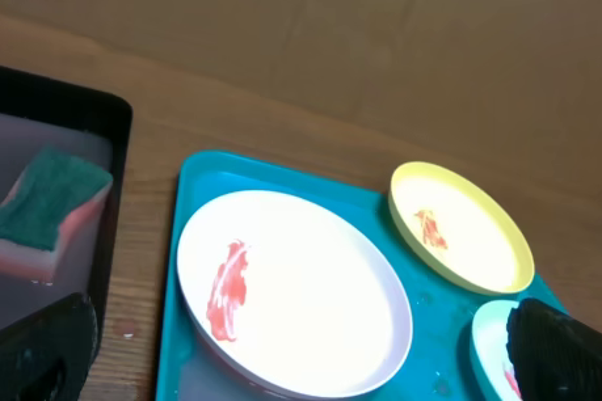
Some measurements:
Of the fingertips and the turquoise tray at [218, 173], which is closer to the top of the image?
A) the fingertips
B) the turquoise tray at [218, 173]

B

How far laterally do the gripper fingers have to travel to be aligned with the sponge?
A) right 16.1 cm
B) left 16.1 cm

B

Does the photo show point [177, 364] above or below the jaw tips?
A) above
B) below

B

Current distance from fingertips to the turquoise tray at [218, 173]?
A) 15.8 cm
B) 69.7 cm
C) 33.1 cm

C

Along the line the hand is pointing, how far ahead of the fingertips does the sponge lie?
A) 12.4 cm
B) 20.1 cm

A

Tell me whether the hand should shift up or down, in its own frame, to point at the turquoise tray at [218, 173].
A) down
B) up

A

